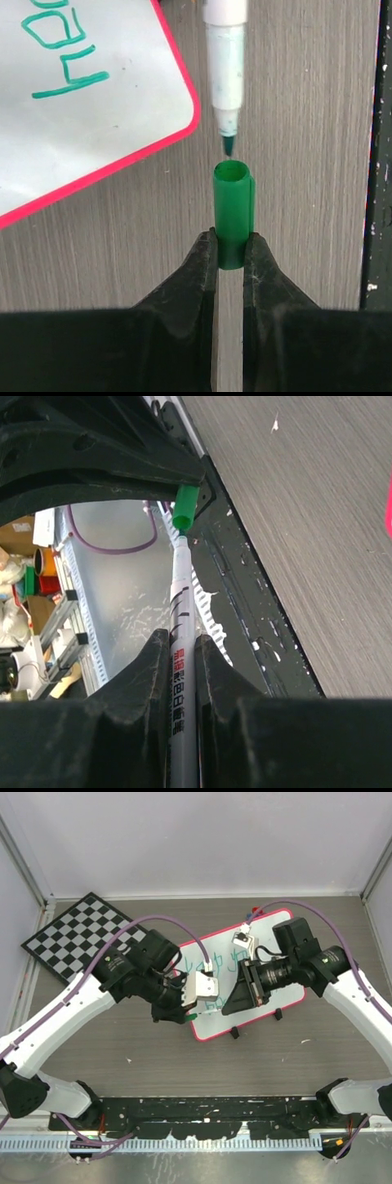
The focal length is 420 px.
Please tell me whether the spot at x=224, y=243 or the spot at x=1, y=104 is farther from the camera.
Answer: spot at x=1, y=104
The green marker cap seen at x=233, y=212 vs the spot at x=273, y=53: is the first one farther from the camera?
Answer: nope
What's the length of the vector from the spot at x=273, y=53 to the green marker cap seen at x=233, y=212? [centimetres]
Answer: 24.8
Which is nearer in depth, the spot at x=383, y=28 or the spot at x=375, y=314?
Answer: spot at x=375, y=314
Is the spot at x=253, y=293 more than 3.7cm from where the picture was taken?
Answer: yep
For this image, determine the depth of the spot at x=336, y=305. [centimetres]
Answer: 38.1
